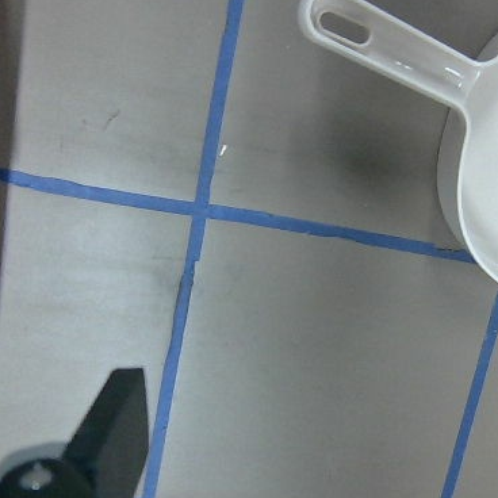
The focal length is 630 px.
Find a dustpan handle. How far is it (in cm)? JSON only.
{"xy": [336, 18], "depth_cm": 44.0}
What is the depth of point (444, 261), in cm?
46.7
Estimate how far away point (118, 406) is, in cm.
12.1
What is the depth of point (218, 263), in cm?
45.2
